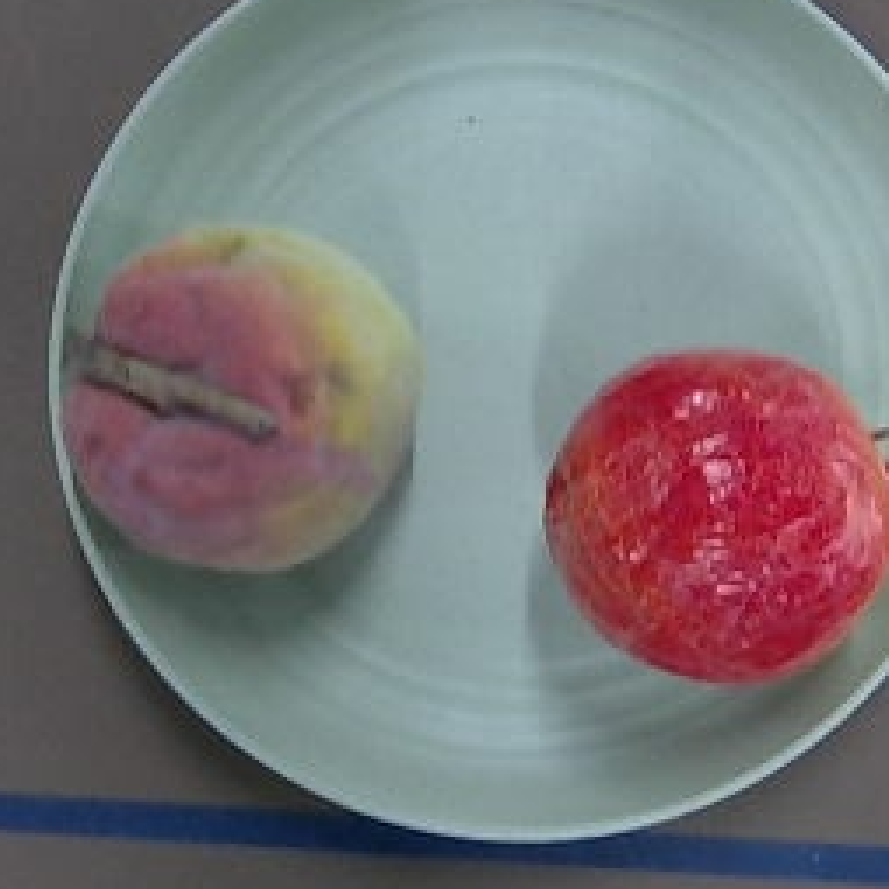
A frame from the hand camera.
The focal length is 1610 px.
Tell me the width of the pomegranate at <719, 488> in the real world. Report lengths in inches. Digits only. 3.0
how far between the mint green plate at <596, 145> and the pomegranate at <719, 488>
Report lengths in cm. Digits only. 11.3
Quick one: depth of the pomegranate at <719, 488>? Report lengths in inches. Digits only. 13.6
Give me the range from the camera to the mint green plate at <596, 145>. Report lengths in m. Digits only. 0.415
